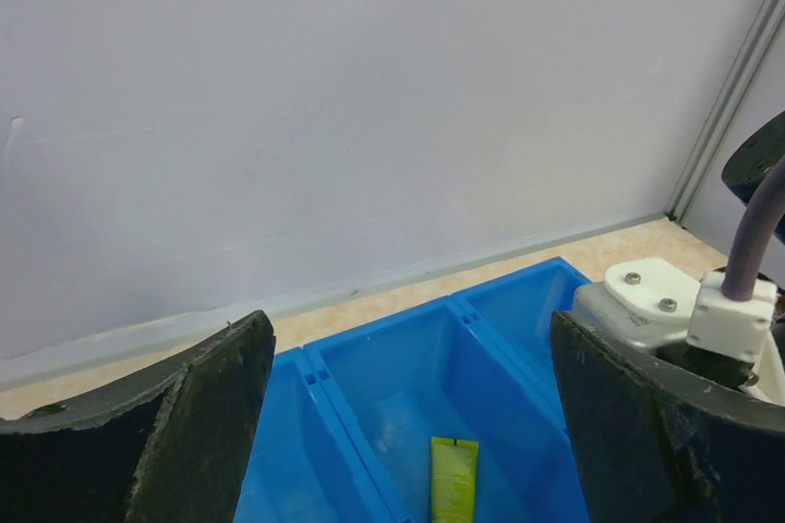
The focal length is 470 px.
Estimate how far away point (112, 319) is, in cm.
52.6
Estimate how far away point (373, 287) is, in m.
0.663
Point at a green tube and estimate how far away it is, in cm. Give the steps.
Location: (453, 451)
Endpoints: (432, 479), (474, 479)
Size in pixels = 474 − 432 = 42 px
Actual size ≈ 3.8 cm
Depth = focal length × actual size / size in pixels = 470 × 3.8 / 42 = 42.5 cm
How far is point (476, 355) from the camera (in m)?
0.431
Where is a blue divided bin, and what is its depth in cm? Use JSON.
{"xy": [421, 384], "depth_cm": 50.8}
